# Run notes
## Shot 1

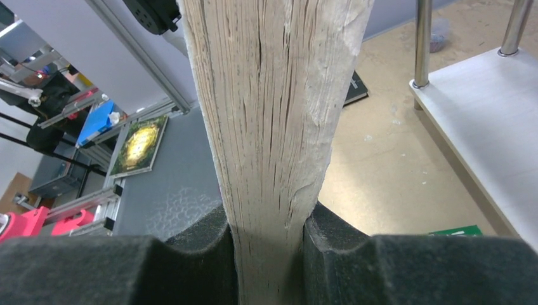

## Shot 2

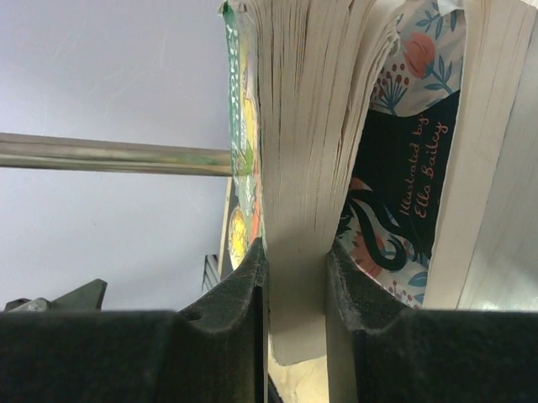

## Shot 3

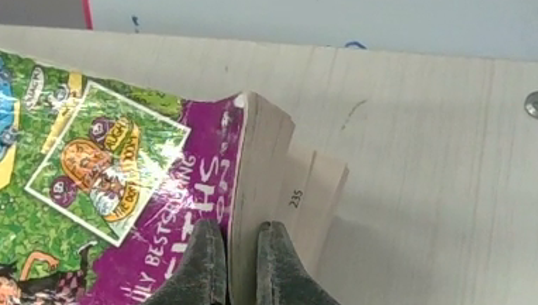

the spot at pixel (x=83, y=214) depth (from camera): 16.3 cm
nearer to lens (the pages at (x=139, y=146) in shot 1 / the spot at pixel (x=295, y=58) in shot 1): the spot at pixel (x=295, y=58) in shot 1
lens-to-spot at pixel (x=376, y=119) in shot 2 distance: 20.0 cm
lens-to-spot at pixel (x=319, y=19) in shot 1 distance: 6.2 cm
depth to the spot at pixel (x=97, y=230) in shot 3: 16.0 cm
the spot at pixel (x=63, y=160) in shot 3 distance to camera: 17.0 cm
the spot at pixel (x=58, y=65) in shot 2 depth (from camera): 57.2 cm
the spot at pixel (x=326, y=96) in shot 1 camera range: 7.2 cm
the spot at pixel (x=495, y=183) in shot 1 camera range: 39.2 cm
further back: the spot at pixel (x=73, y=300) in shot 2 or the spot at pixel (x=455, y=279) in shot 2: the spot at pixel (x=73, y=300) in shot 2
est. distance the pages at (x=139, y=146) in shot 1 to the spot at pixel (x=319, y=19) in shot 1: 93.4 cm
